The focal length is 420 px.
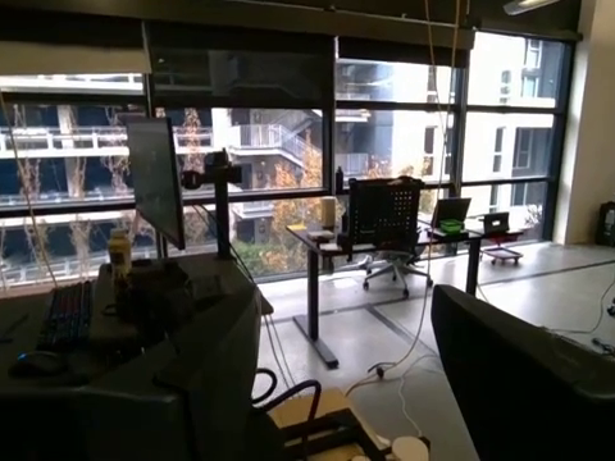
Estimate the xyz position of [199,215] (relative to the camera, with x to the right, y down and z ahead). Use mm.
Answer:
(-889, -122, 3423)

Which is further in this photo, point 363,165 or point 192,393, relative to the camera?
point 363,165

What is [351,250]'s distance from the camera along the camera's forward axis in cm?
255.4

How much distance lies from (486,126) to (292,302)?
299.0 centimetres

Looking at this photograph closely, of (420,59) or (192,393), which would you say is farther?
(420,59)

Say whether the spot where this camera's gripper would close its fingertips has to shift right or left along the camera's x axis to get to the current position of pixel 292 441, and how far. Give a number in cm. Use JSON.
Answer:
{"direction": "left", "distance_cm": 4.1}

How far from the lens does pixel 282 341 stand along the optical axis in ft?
9.795

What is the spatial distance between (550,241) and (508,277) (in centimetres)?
167.5

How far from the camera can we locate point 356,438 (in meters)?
0.834

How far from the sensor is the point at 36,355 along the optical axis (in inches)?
39.40

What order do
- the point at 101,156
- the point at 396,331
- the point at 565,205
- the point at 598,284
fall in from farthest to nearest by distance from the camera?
the point at 565,205 > the point at 598,284 > the point at 101,156 > the point at 396,331

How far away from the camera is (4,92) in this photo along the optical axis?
10.130 ft

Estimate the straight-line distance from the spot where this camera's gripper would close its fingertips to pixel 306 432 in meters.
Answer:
0.841

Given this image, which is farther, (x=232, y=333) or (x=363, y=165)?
(x=363, y=165)

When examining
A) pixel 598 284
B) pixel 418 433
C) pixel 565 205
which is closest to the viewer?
pixel 418 433

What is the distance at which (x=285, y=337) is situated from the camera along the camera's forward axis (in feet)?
10.002

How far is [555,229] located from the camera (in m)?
5.158

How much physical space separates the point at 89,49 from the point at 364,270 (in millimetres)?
3100

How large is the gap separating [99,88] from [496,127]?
13.340ft

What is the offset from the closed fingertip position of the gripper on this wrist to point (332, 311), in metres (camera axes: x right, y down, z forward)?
(0.196, 0.650, 3.300)

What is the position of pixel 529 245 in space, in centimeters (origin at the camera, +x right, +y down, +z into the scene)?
(281.7, 18.6, 518.4)

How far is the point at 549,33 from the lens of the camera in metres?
4.487

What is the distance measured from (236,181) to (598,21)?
16.621ft

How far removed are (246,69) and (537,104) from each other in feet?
11.389

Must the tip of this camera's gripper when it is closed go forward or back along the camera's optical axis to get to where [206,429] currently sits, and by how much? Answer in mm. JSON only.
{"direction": "back", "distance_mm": 42}

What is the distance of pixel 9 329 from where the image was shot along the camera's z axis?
1.179 meters

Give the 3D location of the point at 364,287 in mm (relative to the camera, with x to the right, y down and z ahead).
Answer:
(542, 539, 3922)
